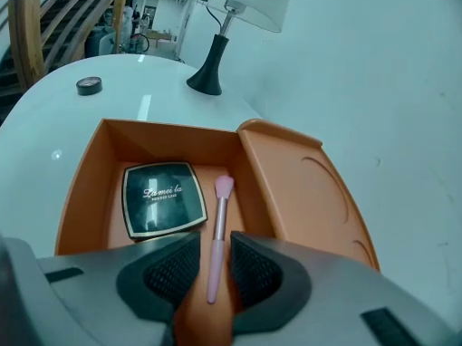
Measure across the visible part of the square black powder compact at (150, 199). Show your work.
True span ≈ 6.8 cm
Edges: (122, 205), (200, 191)
Apparent span = √((200 - 122)² + (205 - 191)²) = 79 px
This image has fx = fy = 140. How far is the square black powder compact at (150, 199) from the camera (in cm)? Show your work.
Depth = focal length × true span / apparent span = 140 × 6.8 / 79 = 12.1 cm
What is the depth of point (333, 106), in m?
0.189
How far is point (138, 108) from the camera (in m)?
0.198
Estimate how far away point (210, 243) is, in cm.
11.5
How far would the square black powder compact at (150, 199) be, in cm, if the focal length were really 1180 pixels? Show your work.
Depth = focal length × true span / apparent span = 1180 × 6.8 / 79 = 101.6 cm
